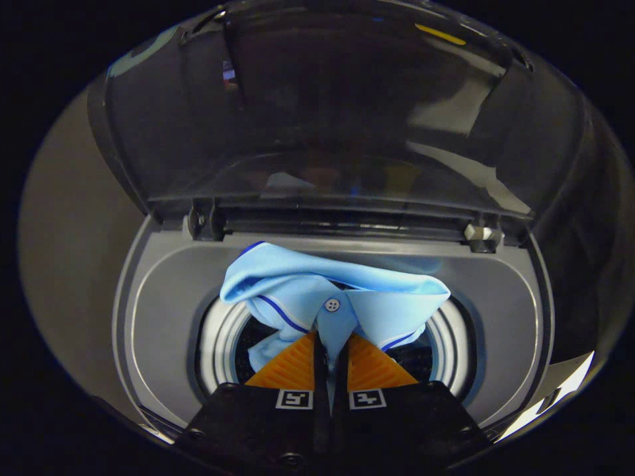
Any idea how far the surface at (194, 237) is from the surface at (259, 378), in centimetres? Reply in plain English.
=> The 3D distance between the surface at (194, 237) and the surface at (259, 378) comes to 13.8 cm.
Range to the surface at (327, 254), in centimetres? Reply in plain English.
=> Measured from the camera, the surface at (327, 254) is 16.0 cm away.
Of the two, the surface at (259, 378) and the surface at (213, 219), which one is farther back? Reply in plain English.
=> Of the surface at (259, 378) and the surface at (213, 219), the more distant from the viewpoint is the surface at (213, 219).
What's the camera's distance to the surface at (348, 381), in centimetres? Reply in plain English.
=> The range from the camera to the surface at (348, 381) is 7.7 cm.
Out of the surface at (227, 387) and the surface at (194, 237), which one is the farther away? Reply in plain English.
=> Depth comparison of the surface at (227, 387) and the surface at (194, 237): the farther is the surface at (194, 237).
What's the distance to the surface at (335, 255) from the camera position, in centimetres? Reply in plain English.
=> Looking through the camera, the surface at (335, 255) is about 16.0 cm away.
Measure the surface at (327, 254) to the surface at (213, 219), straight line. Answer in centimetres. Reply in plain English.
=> A string stretched from the surface at (327, 254) to the surface at (213, 219) would measure 9.9 cm.
